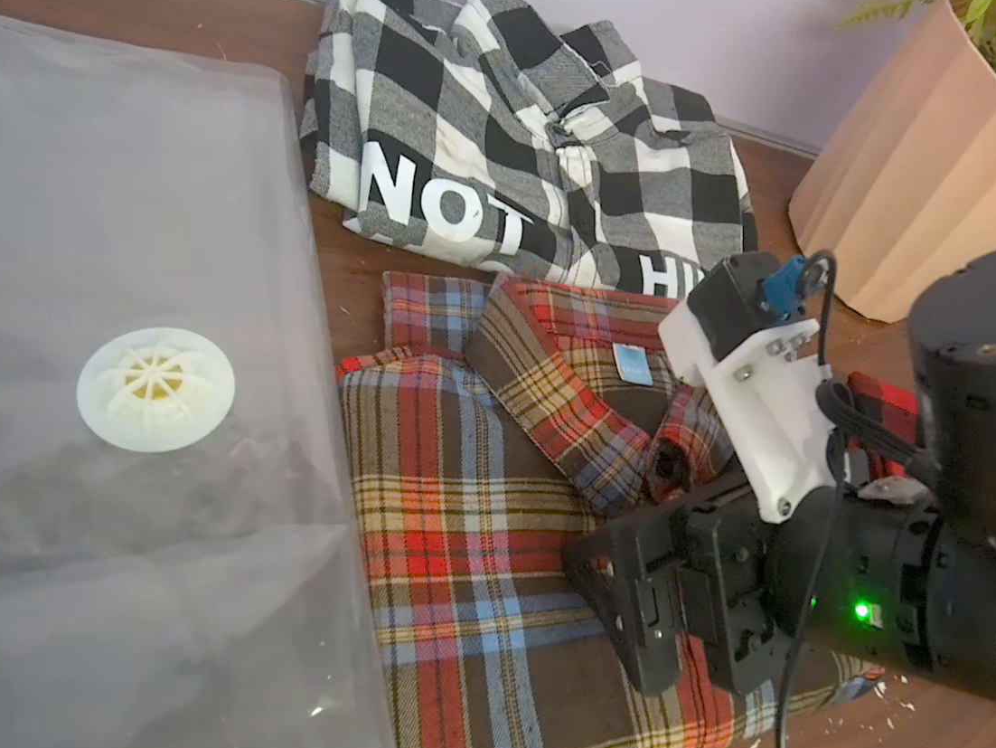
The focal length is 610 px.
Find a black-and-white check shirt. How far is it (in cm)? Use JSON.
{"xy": [497, 146], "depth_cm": 35.6}
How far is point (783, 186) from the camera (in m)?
0.596
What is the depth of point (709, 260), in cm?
42.1
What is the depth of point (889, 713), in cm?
36.3
